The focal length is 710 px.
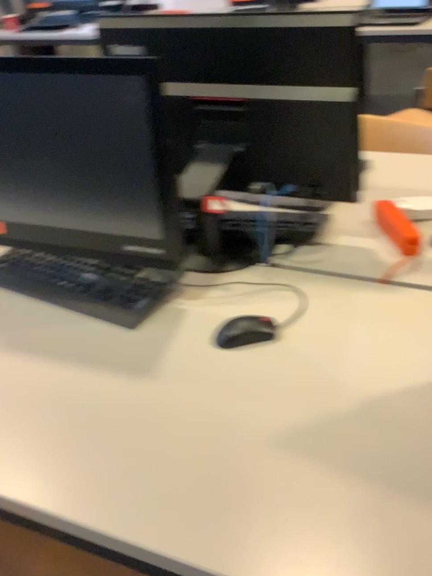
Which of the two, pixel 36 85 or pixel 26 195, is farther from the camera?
pixel 26 195

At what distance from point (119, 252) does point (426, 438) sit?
29.7 inches

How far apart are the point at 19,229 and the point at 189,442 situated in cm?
72

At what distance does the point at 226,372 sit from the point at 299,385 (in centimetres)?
13

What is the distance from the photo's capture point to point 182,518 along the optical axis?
917mm

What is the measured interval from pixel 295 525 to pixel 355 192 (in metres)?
0.99

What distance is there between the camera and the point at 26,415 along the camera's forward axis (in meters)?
1.13

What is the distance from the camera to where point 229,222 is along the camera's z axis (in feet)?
4.80

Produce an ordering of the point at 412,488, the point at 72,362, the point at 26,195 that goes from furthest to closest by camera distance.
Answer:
the point at 26,195 > the point at 72,362 > the point at 412,488

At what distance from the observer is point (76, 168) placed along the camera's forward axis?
1355 millimetres

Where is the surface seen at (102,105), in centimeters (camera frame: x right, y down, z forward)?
(-20, -32, 126)

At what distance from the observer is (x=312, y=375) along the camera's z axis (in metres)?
1.14

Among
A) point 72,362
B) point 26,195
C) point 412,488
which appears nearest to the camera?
point 412,488

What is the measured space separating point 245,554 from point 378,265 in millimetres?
730

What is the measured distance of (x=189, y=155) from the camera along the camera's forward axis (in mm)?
1490

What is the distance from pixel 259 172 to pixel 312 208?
0.65 ft

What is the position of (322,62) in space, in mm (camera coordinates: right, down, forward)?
(206, -435, 1349)

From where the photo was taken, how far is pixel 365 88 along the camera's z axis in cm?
134

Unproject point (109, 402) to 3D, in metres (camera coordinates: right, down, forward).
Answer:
(-0.17, 0.18, 1.14)

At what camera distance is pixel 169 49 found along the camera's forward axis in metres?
1.45

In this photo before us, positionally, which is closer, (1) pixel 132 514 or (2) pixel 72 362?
(1) pixel 132 514

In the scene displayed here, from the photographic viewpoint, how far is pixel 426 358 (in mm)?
1144
